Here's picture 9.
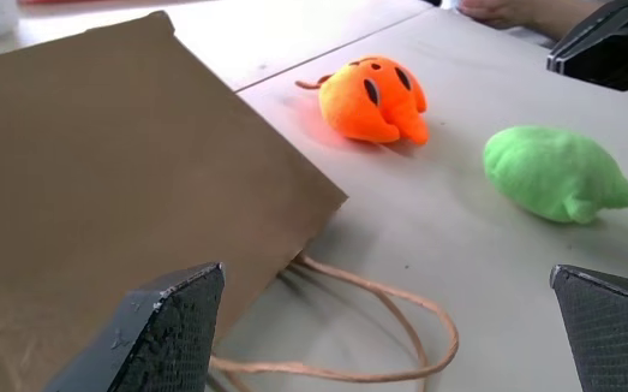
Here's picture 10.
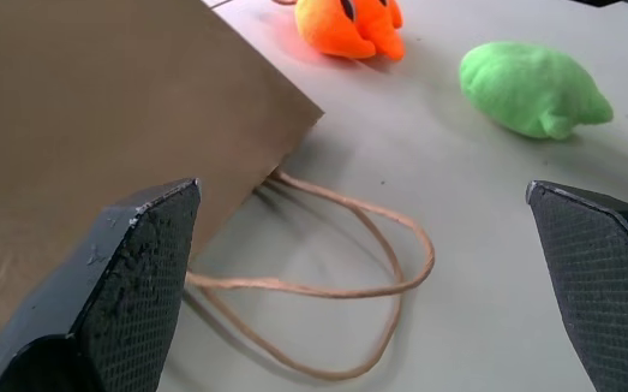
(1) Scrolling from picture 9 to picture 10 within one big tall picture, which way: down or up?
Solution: down
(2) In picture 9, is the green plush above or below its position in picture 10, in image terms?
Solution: below
